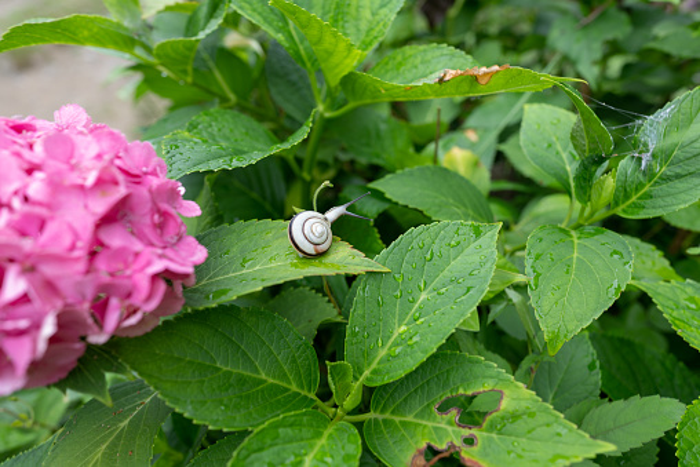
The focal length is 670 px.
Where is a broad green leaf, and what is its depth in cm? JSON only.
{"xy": [448, 88], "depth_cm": 29.4}
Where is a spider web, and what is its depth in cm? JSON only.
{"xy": [640, 131], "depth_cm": 29.4}
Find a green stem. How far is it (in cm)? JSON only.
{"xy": [312, 156], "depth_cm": 36.8}
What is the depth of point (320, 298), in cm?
30.0
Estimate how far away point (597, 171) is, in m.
0.302
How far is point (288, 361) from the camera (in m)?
0.263
